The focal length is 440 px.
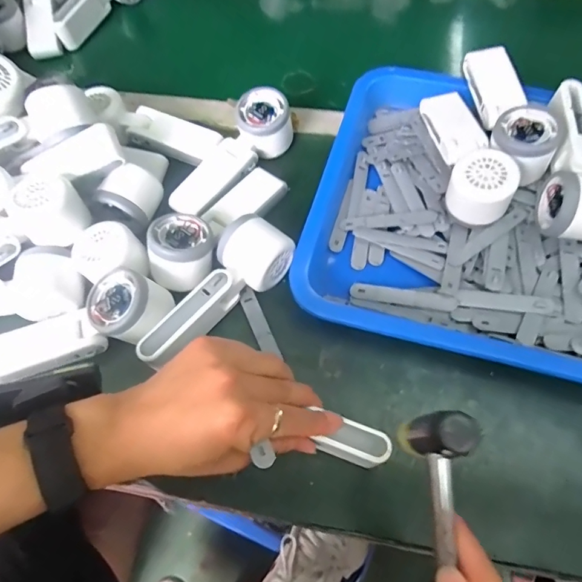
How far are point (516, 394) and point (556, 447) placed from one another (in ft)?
0.155

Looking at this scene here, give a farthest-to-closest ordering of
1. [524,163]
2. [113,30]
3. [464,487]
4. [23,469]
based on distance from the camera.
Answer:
[113,30], [524,163], [464,487], [23,469]

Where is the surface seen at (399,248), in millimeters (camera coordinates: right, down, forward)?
(105, -41, 425)

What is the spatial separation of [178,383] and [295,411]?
0.082 meters

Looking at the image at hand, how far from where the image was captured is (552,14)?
1.104 m

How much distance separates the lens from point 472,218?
1.355 feet

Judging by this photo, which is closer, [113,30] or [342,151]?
[342,151]

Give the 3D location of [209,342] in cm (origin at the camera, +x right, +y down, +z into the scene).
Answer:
(-5.6, 3.5, 30.1)

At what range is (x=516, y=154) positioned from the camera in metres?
0.409

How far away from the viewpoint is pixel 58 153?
433 millimetres

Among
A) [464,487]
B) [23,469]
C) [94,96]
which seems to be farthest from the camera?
[94,96]

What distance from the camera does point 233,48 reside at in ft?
2.897

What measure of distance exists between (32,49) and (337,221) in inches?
20.72

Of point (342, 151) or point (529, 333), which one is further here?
point (342, 151)

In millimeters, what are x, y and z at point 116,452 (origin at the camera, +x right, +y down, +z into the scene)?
(-108, 100, 272)

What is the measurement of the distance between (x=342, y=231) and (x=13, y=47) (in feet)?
1.812

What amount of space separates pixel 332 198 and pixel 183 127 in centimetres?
18.5

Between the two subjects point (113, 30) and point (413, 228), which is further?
point (113, 30)

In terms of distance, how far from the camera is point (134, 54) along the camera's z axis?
0.739 metres

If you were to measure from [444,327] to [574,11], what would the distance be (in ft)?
3.761

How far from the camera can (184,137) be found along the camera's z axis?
1.599ft

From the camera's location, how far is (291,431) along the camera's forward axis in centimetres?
29.6

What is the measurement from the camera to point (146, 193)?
45.6cm
